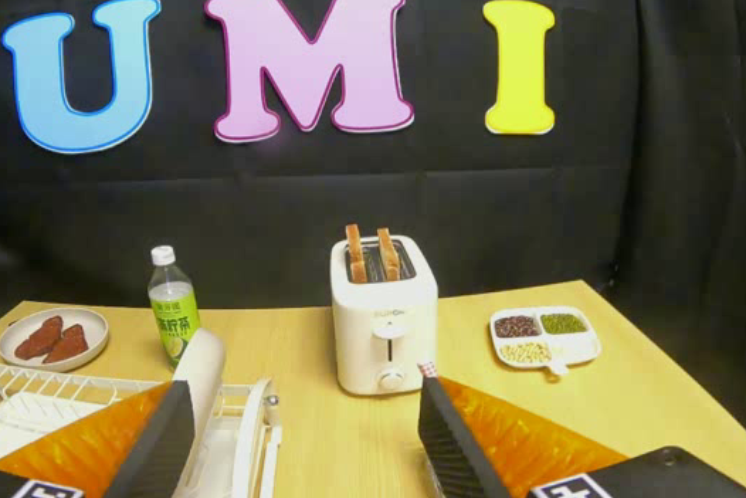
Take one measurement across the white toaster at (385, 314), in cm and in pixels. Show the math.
Physical size ≈ 11.5 cm
Opposite edges: (334, 318), (436, 311)
Apparent size = √((436 - 334)² + (318 - 311)²) = 102 px
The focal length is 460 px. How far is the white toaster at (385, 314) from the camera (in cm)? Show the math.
Depth = focal length × physical size / apparent size = 460 × 11.5 / 102 = 51.9 cm
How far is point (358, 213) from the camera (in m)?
0.835
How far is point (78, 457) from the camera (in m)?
0.087
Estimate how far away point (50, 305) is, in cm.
83.0
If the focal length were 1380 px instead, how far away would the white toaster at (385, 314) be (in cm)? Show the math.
Depth = focal length × physical size / apparent size = 1380 × 11.5 / 102 = 155.6 cm
